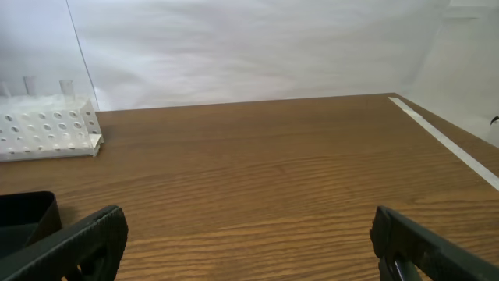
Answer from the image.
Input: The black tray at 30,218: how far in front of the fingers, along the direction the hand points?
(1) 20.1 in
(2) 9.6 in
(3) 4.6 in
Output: (3)
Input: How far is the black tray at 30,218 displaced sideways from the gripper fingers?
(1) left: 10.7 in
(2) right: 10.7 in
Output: (1)
